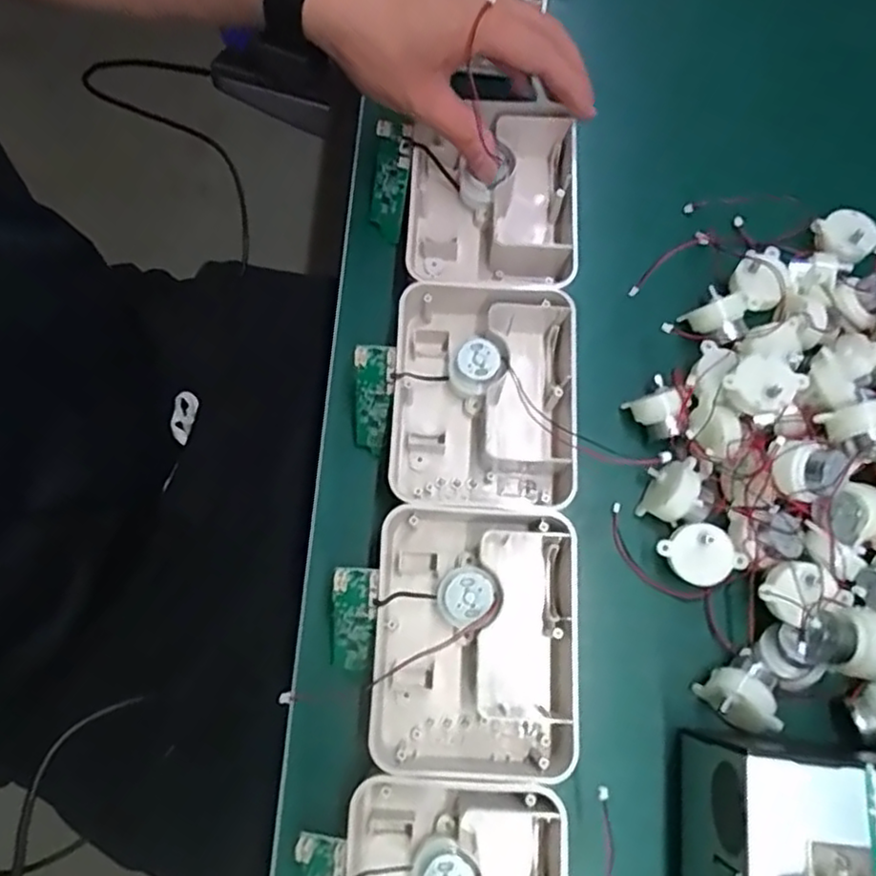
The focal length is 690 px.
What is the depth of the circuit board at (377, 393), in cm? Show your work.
Opposite edges: (375, 345), (375, 455)
Real size ≈ 6.2 cm
Apparent size = 455 − 345 = 110 px
Distance = focal length × real size / apparent size = 690 × 6.2 / 110 = 38.9 cm
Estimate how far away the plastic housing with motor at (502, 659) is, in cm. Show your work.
Opposite edges: (472, 509), (472, 779)
Real size ≈ 13.8 cm
Apparent size = 779 − 509 = 270 px
Distance = focal length × real size / apparent size = 690 × 13.8 / 270 = 35.3 cm
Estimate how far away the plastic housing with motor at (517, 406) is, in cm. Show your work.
Opposite edges: (482, 287), (482, 506)
Real size ≈ 12.3 cm
Apparent size = 506 − 287 = 219 px
Distance = focal length × real size / apparent size = 690 × 12.3 / 219 = 38.8 cm
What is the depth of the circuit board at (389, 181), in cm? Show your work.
Opposite edges: (397, 121), (386, 241)
Real size ≈ 7.6 cm
Apparent size = √((397 − 386)² + (241 − 121)²) = 121 px
Distance = focal length × real size / apparent size = 690 × 7.6 / 121 = 43.3 cm
